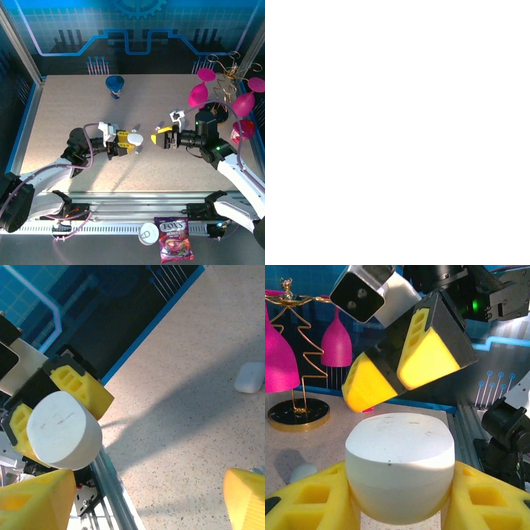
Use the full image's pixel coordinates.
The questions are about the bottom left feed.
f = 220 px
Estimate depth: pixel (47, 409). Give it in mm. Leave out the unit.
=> 152
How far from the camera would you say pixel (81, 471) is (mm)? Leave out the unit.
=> 508
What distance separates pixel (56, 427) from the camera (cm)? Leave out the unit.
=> 14.0
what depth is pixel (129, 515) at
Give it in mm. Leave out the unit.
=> 385
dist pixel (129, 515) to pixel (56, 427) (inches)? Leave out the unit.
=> 12.4
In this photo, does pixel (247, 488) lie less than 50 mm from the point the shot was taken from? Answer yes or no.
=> No
